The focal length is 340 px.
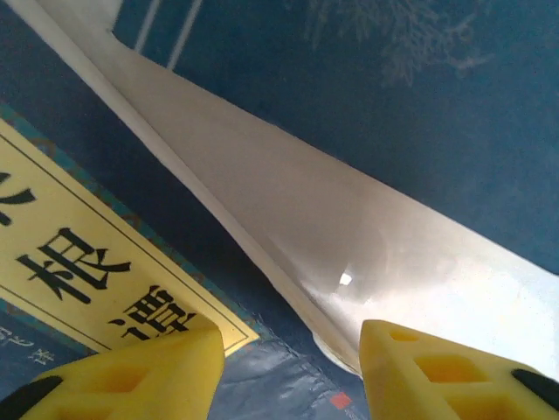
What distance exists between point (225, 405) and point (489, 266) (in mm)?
93

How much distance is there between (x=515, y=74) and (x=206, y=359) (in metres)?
0.096

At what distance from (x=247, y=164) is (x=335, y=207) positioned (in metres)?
0.024

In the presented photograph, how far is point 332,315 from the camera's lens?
3.92 inches

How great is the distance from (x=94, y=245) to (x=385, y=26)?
0.075m

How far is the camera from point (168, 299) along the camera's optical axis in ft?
0.279

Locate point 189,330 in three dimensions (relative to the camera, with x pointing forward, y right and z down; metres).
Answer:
(0.086, -0.023, 0.030)

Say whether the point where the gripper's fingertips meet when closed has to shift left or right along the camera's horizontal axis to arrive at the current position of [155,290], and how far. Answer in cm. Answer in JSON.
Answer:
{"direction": "left", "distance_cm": 3.2}

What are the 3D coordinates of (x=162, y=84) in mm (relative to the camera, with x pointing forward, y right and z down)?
(64, -22, -23)

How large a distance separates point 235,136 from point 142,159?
0.019 metres

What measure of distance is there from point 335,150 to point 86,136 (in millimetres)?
50

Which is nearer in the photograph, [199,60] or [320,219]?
[199,60]

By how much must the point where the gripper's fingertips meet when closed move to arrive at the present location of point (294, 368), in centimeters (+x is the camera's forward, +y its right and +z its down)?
(1.3, 0.3, 1.5)

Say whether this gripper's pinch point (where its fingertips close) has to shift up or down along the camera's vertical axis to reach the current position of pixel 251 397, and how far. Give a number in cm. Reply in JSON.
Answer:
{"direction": "down", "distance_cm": 2.5}

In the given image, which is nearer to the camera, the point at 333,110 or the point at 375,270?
the point at 333,110

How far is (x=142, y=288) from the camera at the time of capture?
82 millimetres

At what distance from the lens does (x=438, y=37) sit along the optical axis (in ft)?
0.222

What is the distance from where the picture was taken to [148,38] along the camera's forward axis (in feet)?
0.197

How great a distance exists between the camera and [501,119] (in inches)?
3.09

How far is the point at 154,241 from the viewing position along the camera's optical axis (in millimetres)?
78

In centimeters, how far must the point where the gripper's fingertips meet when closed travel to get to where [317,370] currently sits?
2.5

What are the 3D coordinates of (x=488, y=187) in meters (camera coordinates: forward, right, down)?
(0.088, 0.054, -0.006)

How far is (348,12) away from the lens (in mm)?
63

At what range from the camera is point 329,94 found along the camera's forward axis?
6.8cm
